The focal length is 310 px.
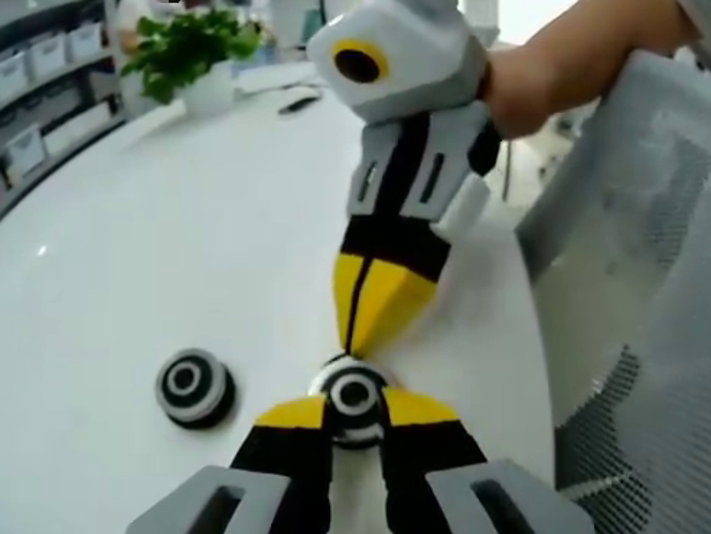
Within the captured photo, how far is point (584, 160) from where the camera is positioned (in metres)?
0.170

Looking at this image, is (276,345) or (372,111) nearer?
(372,111)

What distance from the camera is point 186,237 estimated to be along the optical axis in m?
0.251

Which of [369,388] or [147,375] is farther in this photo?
[147,375]

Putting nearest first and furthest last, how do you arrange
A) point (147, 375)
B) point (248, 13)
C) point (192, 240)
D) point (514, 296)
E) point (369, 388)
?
point (369, 388) → point (147, 375) → point (514, 296) → point (192, 240) → point (248, 13)

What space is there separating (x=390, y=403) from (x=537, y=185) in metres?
2.190

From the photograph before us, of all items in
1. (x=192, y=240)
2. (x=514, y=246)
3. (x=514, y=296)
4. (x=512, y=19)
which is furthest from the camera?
(x=512, y=19)

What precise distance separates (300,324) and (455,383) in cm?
9.3

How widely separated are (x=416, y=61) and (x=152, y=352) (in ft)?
0.709

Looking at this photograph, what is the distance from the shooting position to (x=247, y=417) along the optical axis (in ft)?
0.444

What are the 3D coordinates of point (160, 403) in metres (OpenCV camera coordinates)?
(-0.096, 0.069, 0.120)

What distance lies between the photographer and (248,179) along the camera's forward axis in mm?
323

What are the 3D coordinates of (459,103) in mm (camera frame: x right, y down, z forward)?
(47, -73, 119)

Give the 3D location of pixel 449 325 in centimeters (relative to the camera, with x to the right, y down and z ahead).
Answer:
(5.5, 3.4, 17.2)

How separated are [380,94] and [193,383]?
16.2 centimetres

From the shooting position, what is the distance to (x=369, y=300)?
0.136m

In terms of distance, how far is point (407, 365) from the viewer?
15.5cm

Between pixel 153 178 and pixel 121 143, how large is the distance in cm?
46.7

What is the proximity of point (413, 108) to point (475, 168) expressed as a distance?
0.044 meters

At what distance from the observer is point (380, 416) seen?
0.117 metres

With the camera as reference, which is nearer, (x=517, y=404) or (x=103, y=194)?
(x=517, y=404)

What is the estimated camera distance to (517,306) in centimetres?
17.7

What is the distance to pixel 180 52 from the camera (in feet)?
1.563
